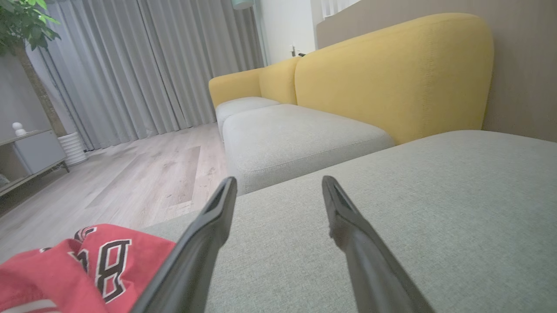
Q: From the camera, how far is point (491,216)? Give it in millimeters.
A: 250 millimeters
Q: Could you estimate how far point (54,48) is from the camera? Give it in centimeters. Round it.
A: 255 centimeters
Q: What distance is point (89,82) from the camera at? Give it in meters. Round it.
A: 2.80 meters
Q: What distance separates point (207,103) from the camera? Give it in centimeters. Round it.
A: 333 centimeters
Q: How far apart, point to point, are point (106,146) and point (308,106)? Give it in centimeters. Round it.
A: 324 centimeters
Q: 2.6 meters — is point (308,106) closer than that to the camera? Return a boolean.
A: True
